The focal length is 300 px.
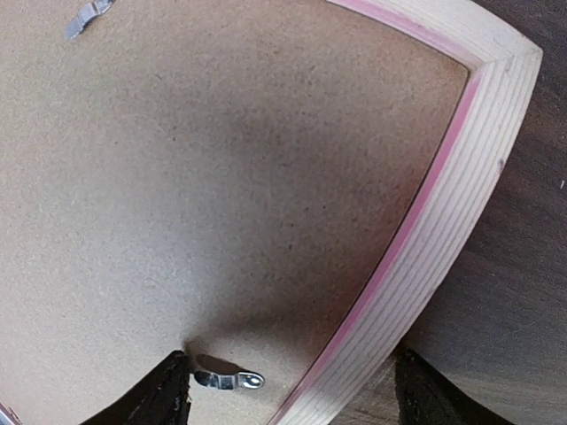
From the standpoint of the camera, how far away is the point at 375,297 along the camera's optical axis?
0.228ft

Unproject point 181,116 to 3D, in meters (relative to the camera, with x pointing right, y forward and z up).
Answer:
(-0.029, 0.077, 0.026)

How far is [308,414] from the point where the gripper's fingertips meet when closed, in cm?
1.6

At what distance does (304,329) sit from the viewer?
0.085m

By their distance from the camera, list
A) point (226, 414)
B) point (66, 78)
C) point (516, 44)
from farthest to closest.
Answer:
point (226, 414) > point (66, 78) > point (516, 44)

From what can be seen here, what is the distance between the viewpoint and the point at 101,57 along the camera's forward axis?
0.077 metres

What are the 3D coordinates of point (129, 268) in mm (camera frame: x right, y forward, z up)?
(-53, 91, -20)

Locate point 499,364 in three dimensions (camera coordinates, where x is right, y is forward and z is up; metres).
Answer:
(0.082, 0.086, -0.060)

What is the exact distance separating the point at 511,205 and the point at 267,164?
0.075 meters

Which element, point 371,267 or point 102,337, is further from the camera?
point 102,337

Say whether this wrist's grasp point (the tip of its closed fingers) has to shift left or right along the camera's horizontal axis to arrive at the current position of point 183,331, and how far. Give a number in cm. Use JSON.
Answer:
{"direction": "left", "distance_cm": 3.7}

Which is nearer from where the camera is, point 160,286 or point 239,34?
point 239,34

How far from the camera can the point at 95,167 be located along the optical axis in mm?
85

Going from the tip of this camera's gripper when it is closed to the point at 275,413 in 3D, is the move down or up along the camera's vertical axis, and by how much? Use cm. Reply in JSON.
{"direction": "down", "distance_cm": 2.2}

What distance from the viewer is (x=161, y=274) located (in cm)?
8.9

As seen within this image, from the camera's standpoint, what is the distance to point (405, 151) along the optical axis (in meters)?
0.070

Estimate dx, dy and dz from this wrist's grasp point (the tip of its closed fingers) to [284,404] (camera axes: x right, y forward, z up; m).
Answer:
(-0.003, 0.001, -0.016)

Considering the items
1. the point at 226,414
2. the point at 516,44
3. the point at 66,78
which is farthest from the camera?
the point at 226,414

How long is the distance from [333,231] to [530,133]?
70 millimetres

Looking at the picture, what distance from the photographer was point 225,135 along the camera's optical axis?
76 millimetres

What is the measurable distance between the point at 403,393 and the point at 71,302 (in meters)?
0.134

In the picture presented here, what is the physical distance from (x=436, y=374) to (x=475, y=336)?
0.027 m

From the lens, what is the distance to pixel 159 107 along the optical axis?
77 mm

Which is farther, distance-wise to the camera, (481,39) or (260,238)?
(260,238)

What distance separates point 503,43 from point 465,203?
0.040 metres

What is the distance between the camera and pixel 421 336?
0.292 feet
